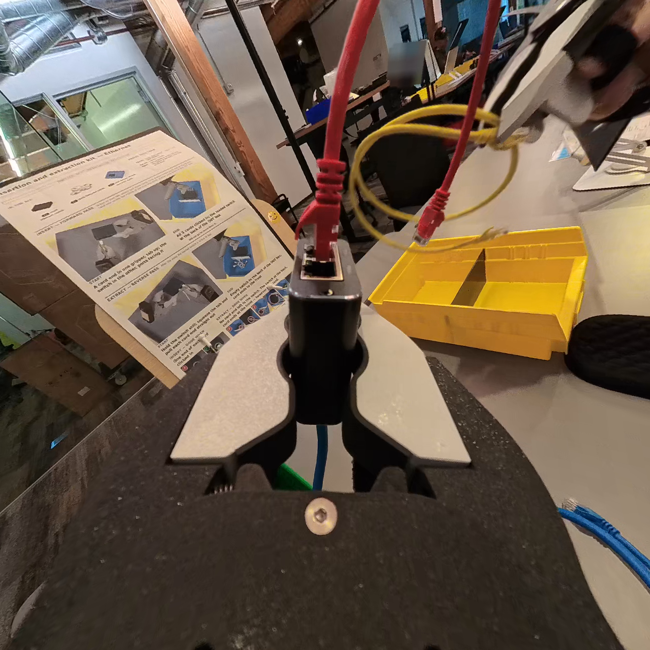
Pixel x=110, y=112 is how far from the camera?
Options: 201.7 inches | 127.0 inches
127.0 inches
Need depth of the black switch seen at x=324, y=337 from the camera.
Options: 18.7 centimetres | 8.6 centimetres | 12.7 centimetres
8.6 centimetres
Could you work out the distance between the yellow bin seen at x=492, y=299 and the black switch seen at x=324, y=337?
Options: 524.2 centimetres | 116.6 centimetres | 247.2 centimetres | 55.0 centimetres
55.0 centimetres
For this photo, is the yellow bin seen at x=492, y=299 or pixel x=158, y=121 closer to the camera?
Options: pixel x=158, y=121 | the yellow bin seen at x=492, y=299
the yellow bin seen at x=492, y=299
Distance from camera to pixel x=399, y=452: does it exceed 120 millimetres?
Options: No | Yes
No
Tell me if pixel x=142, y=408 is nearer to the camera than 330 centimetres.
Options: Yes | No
Yes
